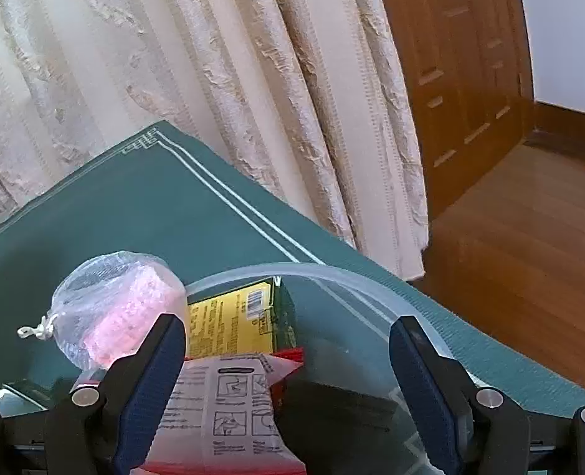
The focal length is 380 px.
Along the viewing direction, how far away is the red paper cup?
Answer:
Not in frame
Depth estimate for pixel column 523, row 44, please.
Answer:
About 124.7 cm
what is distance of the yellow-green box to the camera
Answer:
About 20.4 cm
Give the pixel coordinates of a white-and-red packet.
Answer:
column 228, row 420
